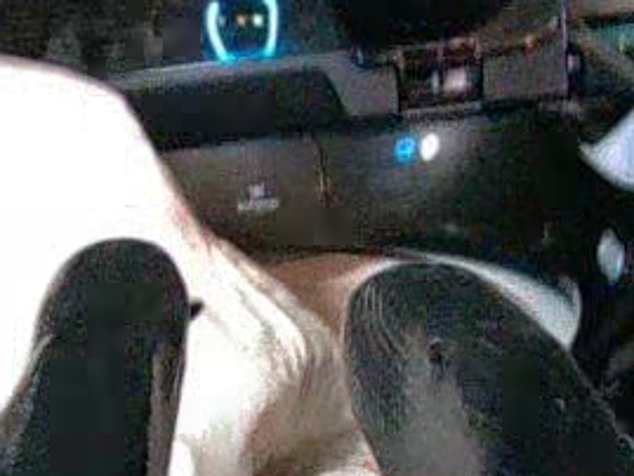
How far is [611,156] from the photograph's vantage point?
46.4cm

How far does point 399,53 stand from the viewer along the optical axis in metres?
0.58

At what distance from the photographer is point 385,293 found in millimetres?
96

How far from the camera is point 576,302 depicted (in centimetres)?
48.7

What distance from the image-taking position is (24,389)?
0.07 metres

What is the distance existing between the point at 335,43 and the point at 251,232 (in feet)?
0.44

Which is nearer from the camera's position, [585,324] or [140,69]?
[585,324]

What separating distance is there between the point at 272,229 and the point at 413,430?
54.2 cm

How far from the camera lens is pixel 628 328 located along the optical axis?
0.41 m

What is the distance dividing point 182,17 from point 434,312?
1.704 feet

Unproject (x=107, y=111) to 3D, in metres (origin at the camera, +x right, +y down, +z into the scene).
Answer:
(-0.067, -0.040, 0.301)

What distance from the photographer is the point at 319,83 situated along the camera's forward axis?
1.931ft

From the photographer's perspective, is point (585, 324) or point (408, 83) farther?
point (408, 83)

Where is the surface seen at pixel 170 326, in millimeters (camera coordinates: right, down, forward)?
(-13, 8, 86)

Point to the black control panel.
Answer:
(248, 31)

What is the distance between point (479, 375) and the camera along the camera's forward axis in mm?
78

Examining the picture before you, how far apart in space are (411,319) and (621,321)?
355 millimetres
